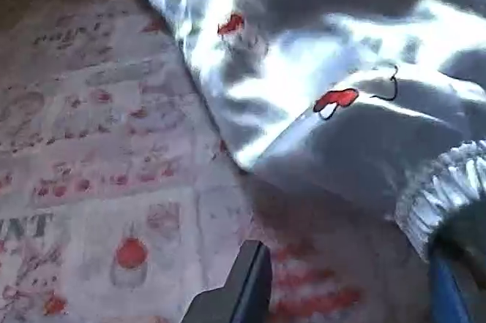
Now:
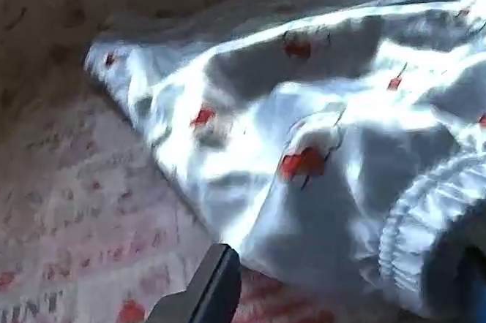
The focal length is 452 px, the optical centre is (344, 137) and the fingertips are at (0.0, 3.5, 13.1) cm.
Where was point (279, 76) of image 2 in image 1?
out of view
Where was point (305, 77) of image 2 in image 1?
[344, 5]
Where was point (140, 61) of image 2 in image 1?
out of view
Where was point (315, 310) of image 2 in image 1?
[340, 283]
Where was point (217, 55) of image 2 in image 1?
out of view
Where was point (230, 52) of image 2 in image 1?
out of view
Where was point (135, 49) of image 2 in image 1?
out of view
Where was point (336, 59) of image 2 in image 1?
out of view
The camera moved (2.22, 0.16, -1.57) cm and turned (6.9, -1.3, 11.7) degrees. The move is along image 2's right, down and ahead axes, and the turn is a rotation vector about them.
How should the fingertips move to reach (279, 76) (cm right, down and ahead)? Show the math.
Match in image 1: out of view, so can't triangulate
Estimated depth ≈ 24.3 cm
Right of the camera = (x - centre x) * depth / focal length = (279 - 344) * 24.3 / 452 = -3.5 cm
Down from the camera = (y - centre y) * depth / focal length = (76 - 137) * 24.3 / 452 = -3.3 cm
Offset = (right, down, depth) - fingertips = (-3.5, -3.3, 24.3) - (0.0, 3.5, 13.1) = (-3.5, -6.8, 11.2) cm
Is that point where the fingertips would close? no
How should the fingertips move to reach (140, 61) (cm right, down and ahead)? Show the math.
Match in image 1: out of view, so can't triangulate
Estimated depth ≈ 28.0 cm
Right of the camera ≈ -13.8 cm
Down from the camera ≈ -5.2 cm
Offset = (right, down, depth) - fingertips = (-13.8, -5.2, 28.0) - (0.0, 3.5, 13.1) = (-13.8, -8.7, 14.9) cm
Is that point where the fingertips would close? no
